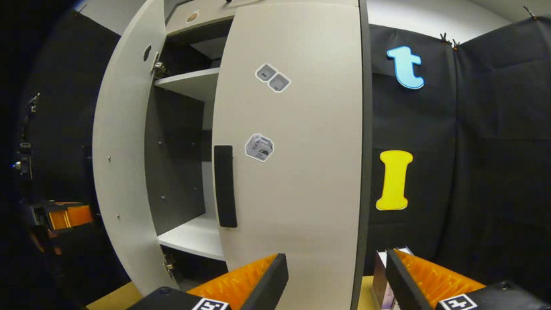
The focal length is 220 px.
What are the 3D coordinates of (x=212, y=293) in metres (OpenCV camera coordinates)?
(-0.040, 0.082, 0.090)

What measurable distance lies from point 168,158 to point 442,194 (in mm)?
1174

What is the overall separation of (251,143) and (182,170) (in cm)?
39.7

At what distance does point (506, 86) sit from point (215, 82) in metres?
1.114

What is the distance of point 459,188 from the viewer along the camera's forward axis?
2.452 ft

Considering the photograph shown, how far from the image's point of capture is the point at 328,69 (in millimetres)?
322

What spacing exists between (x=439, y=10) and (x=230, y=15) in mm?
1437

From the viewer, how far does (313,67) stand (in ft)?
1.072

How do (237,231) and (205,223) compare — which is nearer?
(237,231)

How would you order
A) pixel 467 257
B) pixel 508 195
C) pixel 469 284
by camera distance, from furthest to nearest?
pixel 467 257, pixel 508 195, pixel 469 284

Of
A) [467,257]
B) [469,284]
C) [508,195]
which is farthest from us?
[467,257]

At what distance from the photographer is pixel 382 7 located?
866mm

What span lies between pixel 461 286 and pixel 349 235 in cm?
29.2

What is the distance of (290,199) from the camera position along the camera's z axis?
1.127 ft

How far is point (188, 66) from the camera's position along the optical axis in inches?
23.34

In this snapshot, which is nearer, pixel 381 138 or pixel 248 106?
pixel 248 106

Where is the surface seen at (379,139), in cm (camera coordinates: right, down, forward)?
(45.1, -8.1, 85.8)

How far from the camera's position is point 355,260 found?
0.333 metres

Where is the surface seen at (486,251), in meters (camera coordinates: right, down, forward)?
(0.892, 0.506, 0.505)

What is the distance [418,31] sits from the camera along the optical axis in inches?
33.22

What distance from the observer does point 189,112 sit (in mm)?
658

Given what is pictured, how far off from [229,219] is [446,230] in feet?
3.578
